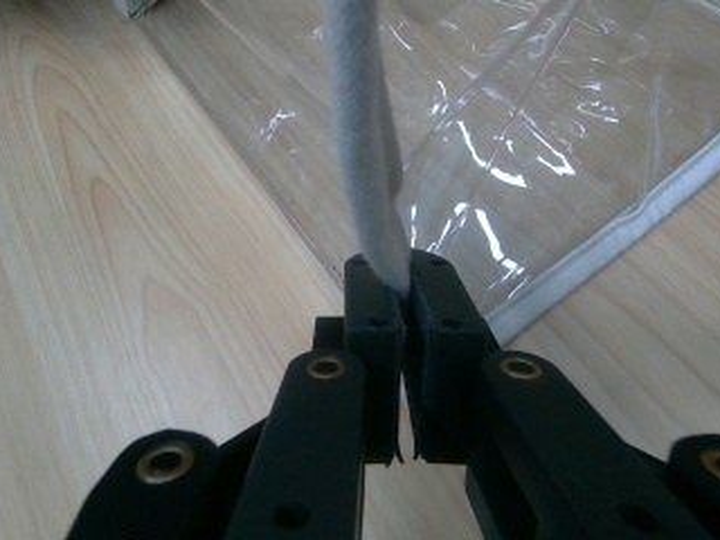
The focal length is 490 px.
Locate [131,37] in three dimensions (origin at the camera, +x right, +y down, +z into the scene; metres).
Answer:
(-0.115, -0.118, 0.242)

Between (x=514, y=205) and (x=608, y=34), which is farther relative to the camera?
(x=608, y=34)

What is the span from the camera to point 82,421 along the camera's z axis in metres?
0.158

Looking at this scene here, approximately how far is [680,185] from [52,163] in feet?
0.826

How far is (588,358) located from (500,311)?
1.16 inches

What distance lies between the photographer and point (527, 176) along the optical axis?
18.3 centimetres

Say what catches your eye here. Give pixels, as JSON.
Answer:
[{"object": "trim strip", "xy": [363, 136]}]

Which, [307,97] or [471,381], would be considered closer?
[471,381]

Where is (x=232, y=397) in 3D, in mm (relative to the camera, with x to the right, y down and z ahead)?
(-41, 41, 158)

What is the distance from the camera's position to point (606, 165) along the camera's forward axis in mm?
182

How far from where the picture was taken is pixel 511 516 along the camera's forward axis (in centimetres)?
6.6

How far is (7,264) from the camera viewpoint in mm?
189

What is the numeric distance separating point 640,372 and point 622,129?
0.095 m

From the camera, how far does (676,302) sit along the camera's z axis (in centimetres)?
15.7

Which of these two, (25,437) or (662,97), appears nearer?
(25,437)

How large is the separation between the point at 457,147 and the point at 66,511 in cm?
18.3

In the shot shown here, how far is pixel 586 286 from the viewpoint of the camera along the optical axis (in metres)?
0.162

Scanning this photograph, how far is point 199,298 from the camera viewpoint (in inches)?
6.86
